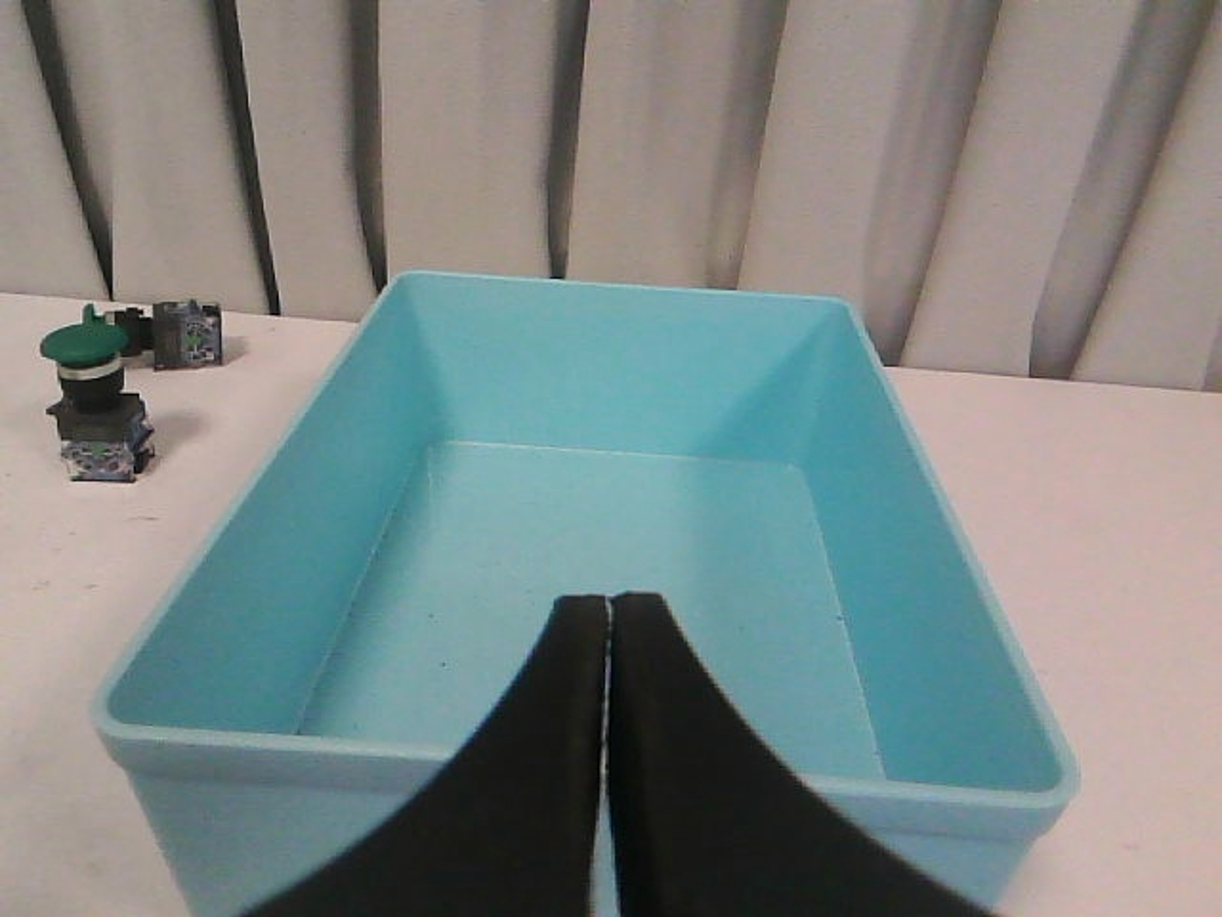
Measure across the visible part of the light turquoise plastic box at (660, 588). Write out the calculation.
Real span ~ 23.6 cm
Opposite edges: (170, 597), (983, 583)
Apparent span = sqrt((983 - 170)**2 + (597 - 583)**2) = 813 px
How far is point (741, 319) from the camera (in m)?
0.489
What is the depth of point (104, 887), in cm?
29.5
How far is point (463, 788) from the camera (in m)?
0.072
